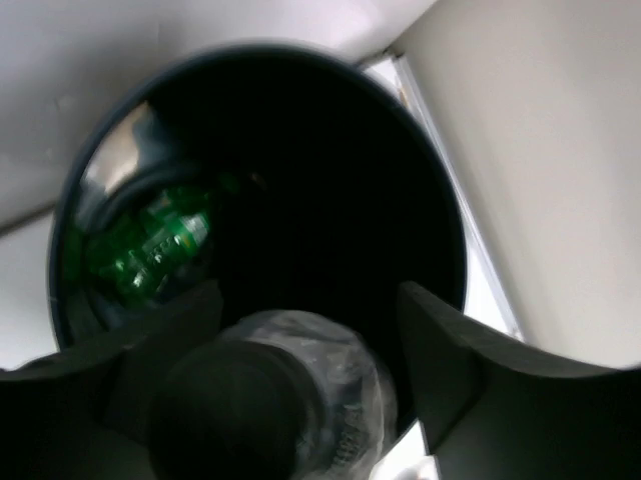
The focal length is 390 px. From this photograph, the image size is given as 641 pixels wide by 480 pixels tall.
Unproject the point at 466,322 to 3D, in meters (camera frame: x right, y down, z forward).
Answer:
(0.036, 0.019, 0.098)

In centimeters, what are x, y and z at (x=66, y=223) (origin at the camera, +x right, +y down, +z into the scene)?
(-10.1, -0.9, 15.3)

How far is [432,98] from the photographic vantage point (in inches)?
23.37

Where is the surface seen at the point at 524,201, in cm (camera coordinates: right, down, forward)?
(29.0, -6.4, 56.2)

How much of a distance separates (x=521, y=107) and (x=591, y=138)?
9.0 centimetres

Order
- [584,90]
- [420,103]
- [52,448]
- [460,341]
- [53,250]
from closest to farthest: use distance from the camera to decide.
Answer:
[52,448], [460,341], [53,250], [584,90], [420,103]

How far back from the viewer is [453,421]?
0.088 metres

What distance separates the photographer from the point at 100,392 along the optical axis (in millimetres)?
72

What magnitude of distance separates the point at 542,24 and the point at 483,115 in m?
0.131

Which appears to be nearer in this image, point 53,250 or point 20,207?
point 53,250

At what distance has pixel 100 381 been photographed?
72mm

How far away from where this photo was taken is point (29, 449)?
5.8 centimetres

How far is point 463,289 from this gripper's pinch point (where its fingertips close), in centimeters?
13.2

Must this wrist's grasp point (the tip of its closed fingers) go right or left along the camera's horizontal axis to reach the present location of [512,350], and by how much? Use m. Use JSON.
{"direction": "right", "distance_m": 0.045}

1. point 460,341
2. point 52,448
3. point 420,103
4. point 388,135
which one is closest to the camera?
point 52,448

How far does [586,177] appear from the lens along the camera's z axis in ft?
1.566

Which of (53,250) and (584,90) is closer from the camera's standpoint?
(53,250)

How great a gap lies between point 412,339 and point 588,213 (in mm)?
491

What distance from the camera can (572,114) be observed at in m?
0.454

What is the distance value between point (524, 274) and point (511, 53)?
1.107ft

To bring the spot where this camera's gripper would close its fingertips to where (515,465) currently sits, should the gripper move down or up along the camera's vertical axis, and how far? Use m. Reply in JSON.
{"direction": "down", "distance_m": 0.021}

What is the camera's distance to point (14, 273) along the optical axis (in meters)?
0.343

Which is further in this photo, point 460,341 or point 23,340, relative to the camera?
point 23,340

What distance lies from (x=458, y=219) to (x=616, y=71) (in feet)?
1.040

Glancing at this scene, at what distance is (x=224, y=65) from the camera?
0.625 feet

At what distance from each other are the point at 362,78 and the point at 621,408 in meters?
0.214

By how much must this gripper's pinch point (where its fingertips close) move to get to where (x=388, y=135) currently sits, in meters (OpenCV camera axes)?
(0.047, -0.086, 0.100)
